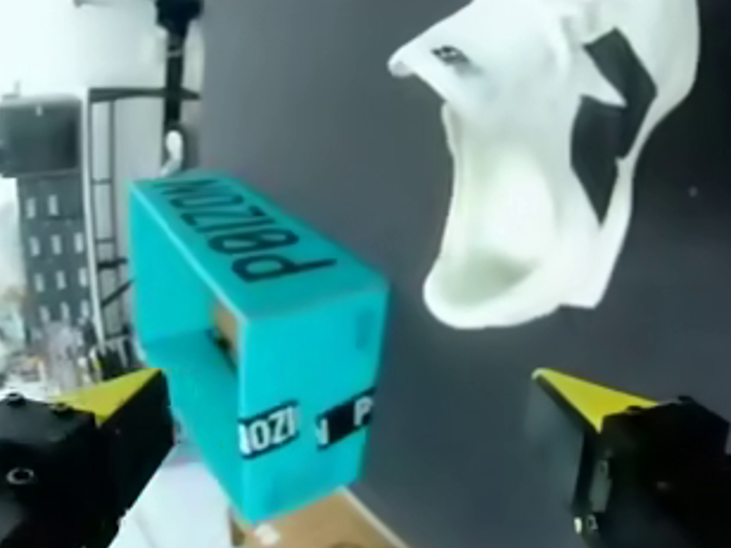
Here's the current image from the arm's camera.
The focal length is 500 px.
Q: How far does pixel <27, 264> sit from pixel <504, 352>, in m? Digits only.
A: 2.737
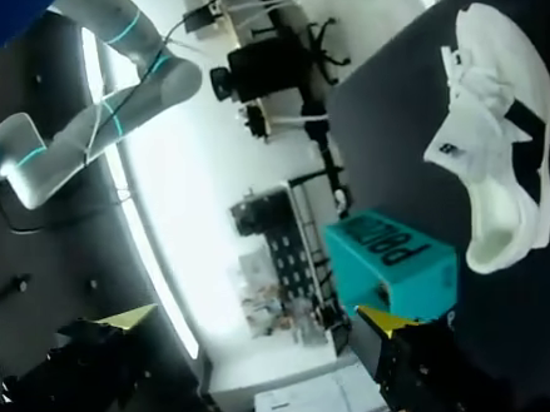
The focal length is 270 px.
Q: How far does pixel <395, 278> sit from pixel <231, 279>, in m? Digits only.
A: 3.118
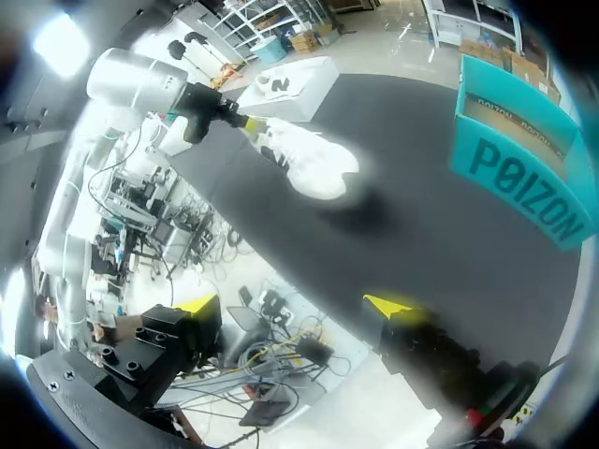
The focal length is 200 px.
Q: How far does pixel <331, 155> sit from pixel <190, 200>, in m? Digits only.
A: 2.373
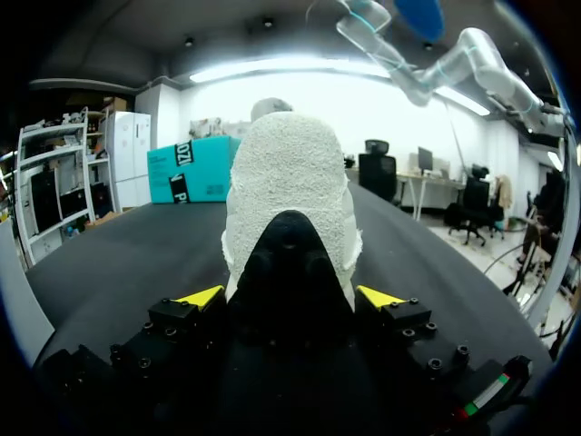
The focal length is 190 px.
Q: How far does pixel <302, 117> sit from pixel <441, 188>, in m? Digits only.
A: 4.033
